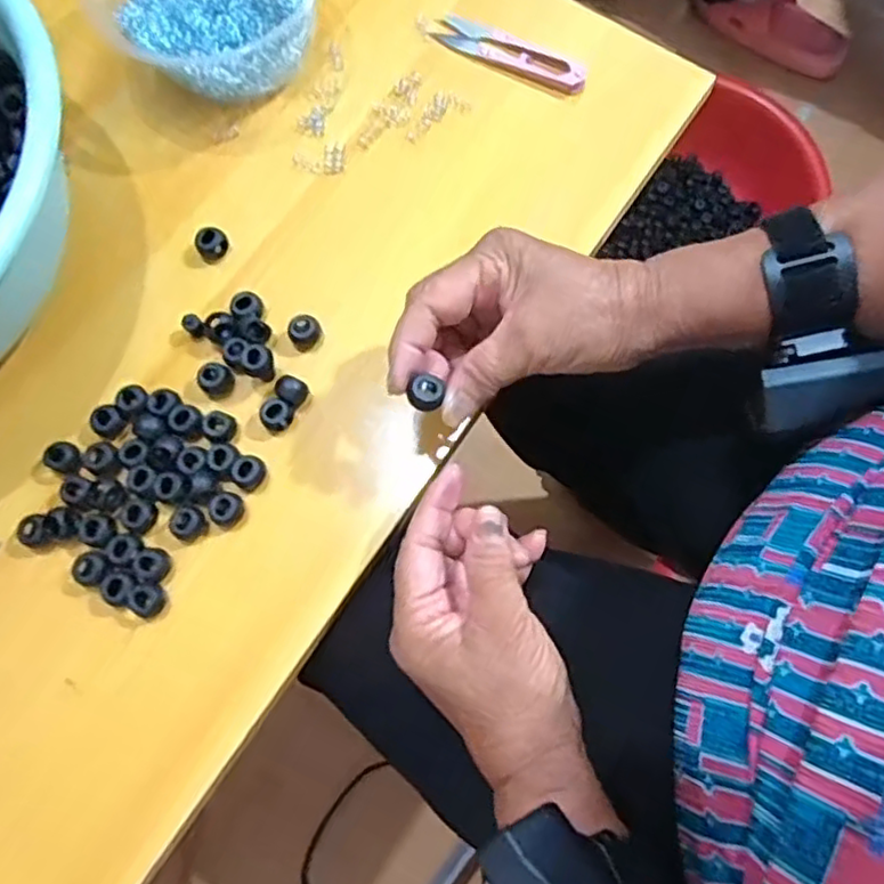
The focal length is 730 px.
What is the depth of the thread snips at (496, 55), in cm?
45.4
